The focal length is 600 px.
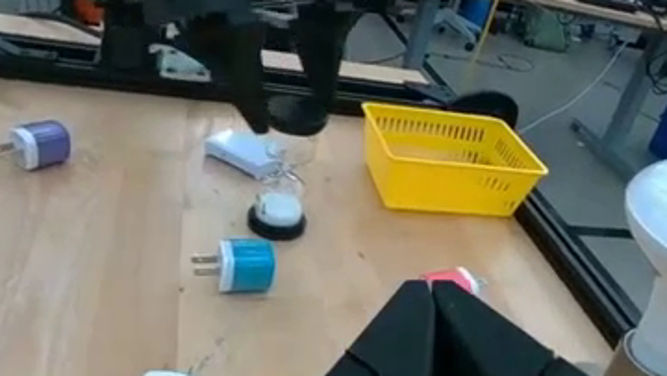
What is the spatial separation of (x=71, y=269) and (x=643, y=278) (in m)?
2.099

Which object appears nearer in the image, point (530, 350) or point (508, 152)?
point (530, 350)

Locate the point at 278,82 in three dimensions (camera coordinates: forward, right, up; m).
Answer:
(0.685, -0.060, 0.118)

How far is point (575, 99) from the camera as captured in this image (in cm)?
352.8

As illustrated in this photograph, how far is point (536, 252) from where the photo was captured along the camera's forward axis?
513 millimetres

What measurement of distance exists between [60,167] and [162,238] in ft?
0.390

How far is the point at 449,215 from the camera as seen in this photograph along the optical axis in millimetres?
542

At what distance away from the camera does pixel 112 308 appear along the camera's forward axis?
1.207 feet

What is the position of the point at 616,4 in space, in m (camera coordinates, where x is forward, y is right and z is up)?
(2.381, 1.152, 0.746)

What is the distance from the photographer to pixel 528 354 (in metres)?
0.072

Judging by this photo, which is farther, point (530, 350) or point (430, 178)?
point (430, 178)

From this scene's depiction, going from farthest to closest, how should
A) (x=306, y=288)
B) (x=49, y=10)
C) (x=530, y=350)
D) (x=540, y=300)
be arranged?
(x=49, y=10), (x=540, y=300), (x=306, y=288), (x=530, y=350)

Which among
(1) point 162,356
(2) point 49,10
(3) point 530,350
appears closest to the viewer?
(3) point 530,350

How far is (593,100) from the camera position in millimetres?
3589

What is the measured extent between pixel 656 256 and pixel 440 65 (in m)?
3.361

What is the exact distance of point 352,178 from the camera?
1.855ft

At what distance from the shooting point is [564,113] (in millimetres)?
3313

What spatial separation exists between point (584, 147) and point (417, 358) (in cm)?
322.3

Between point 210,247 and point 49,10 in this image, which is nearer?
point 210,247

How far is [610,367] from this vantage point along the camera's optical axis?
1.019 feet

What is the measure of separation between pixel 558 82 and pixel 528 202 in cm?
349.0

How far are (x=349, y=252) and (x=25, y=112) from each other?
1.057ft

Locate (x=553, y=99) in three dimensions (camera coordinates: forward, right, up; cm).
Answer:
(343.4, 128.4, 51.7)
